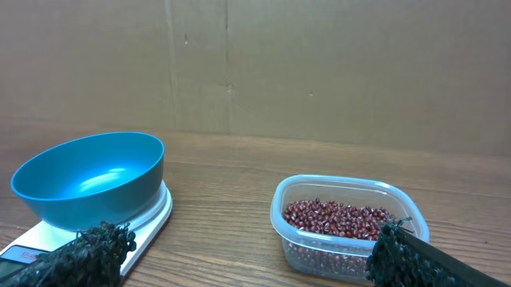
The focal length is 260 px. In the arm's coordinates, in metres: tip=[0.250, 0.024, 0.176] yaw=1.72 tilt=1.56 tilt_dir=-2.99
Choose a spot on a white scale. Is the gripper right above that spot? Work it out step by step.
White scale: at (45, 237)
Where the gripper would land: below the picture
Gap right in the picture ≈ -0.252 m
Gap up in the picture ≈ 0.158 m
Picture right, in the arm's axes = (cos(yaw), sin(yaw)) = (cos(1.72), sin(1.72)) = (-0.149, 0.989)
Picture up, in the arm's axes = (-sin(yaw), cos(yaw)) = (-0.989, -0.149)
Move = gap right × picture right + gap up × picture up = -0.252 × (-0.149, 0.989) + 0.158 × (-0.989, -0.149) = (-0.119, -0.273) m
Target = tip + move = (0.250, 0.024) + (-0.119, -0.273) = (0.131, -0.249) m
Length of the move = √((-0.119)² + (-0.273)²) = 0.298 m
Lined up (within 0.02 m)? 0.298 ≥ 0.02, so no
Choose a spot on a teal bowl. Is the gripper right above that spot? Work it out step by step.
Teal bowl: at (88, 182)
Where the gripper would land: below the picture
Gap right in the picture ≈ -0.244 m
Gap up in the picture ≈ 0.243 m
Picture right, in the arm's axes = (cos(yaw), sin(yaw)) = (cos(1.72), sin(1.72)) = (-0.149, 0.989)
Picture up, in the arm's axes = (-sin(yaw), cos(yaw)) = (-0.989, -0.149)
Move = gap right × picture right + gap up × picture up = -0.244 × (-0.149, 0.989) + 0.243 × (-0.989, -0.149) = (-0.204, -0.278) m
Target = tip + move = (0.250, 0.024) + (-0.204, -0.278) = (0.046, -0.254) m
Length of the move = √((-0.204)² + (-0.278)²) = 0.345 m
Lined up (within 0.02 m)? 0.345 ≥ 0.02, so no
